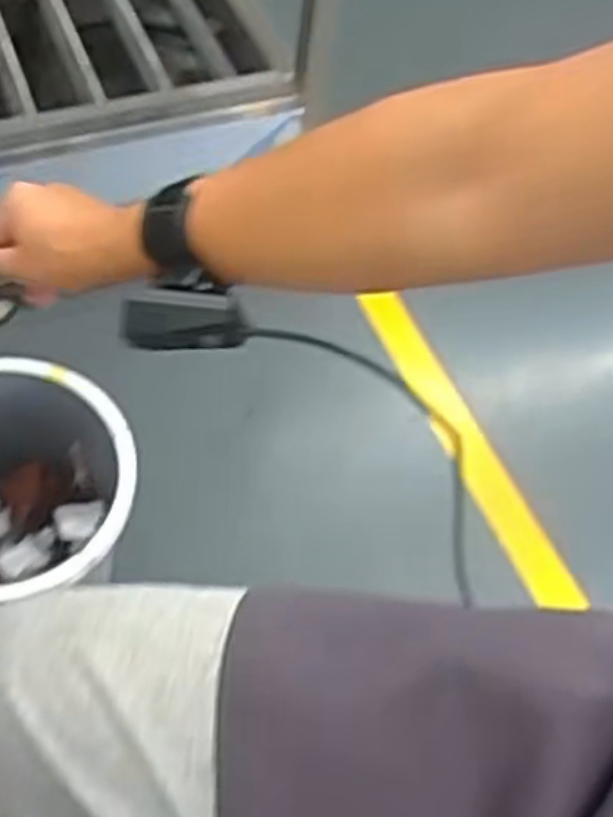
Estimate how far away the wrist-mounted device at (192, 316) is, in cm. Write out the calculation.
Opposite edges: (119, 323), (248, 323)
True span ≈ 7.5 cm
Apparent span = 248 − 119 = 129 px
Focal length ≈ 1000 px
Distance from the camera = focal length × true span ÷ apparent span = 1000 × 7.5 ÷ 129 = 58.1 cm
